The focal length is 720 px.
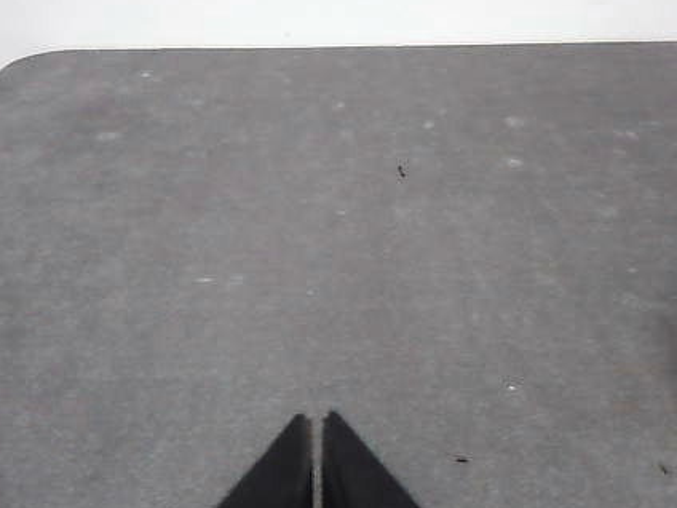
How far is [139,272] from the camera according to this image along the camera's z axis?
1.231ft

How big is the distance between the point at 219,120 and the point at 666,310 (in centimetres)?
34.4

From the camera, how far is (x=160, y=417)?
287mm

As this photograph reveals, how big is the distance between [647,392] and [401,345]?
103 mm

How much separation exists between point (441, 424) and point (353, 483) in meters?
0.20

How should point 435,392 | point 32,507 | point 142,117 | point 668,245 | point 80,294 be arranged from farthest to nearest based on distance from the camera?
point 142,117 → point 668,245 → point 80,294 → point 435,392 → point 32,507

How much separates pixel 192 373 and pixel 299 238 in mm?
120

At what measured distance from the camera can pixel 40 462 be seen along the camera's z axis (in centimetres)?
26.8

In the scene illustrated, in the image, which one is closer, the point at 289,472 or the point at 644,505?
the point at 289,472

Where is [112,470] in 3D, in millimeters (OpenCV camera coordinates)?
(-83, 80, 265)

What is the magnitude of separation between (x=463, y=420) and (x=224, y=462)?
95mm

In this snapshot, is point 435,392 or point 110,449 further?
point 435,392

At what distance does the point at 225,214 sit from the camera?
0.43 metres

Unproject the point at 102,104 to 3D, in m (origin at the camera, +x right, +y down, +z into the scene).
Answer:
(-0.191, -0.121, 0.586)

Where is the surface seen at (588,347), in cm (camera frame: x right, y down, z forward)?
(11.1, 4.2, 32.6)

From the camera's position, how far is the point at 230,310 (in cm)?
34.8

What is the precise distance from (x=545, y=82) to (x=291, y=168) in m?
0.27

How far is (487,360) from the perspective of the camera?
1.045 ft

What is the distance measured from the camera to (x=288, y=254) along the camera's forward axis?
0.39 metres

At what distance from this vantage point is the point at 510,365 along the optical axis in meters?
0.32

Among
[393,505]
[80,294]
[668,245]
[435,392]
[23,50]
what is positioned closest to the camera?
[393,505]

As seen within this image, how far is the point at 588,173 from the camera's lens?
47.4 centimetres

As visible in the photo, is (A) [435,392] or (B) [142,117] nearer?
(A) [435,392]
